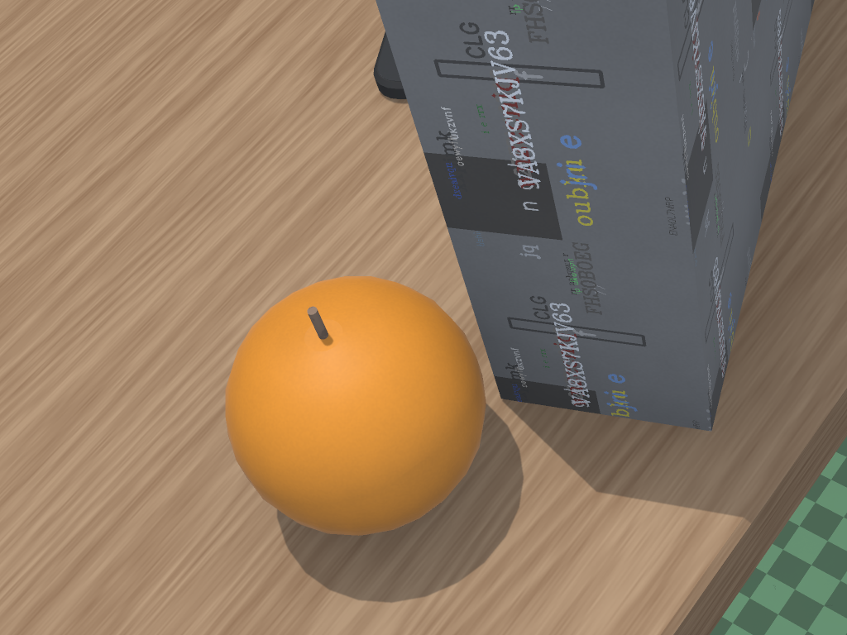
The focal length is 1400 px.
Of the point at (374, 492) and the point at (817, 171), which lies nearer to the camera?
the point at (374, 492)

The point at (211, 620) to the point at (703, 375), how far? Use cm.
around 14.5 cm

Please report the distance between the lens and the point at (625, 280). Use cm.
around 33.3 cm

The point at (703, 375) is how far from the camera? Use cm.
around 35.6 cm

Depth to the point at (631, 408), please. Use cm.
around 37.9 cm

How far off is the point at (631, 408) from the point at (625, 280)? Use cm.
around 5.8 cm

